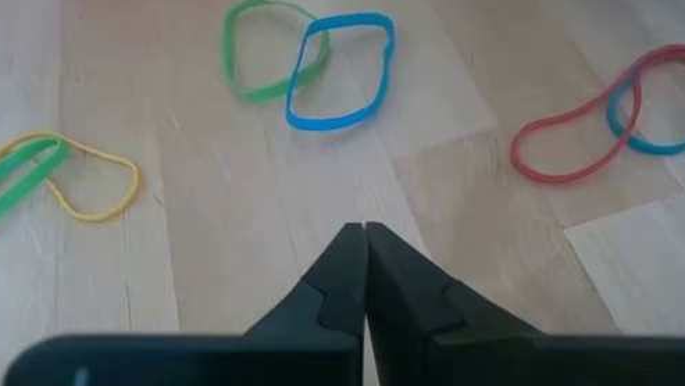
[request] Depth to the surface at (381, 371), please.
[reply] 8.9 centimeters
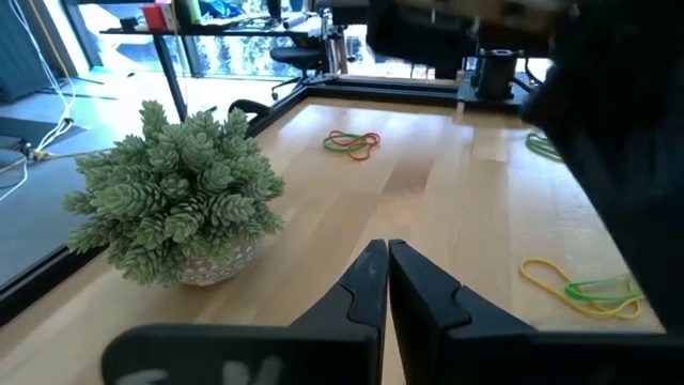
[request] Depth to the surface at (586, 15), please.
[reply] 8.5 centimeters
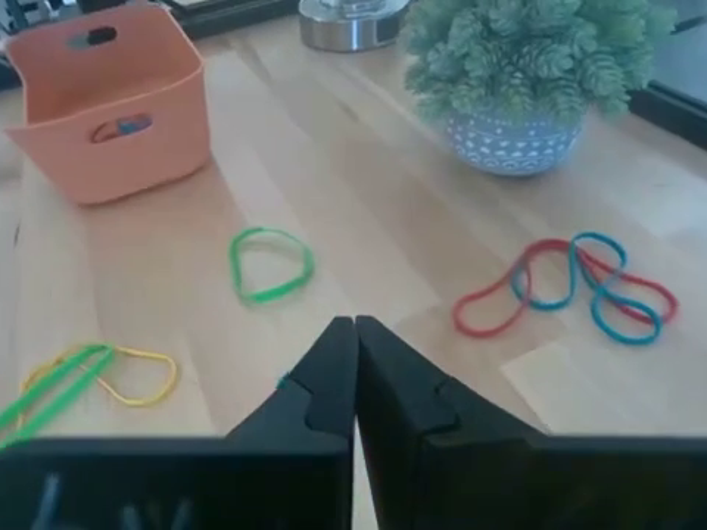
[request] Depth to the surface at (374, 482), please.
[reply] 8.8 centimeters
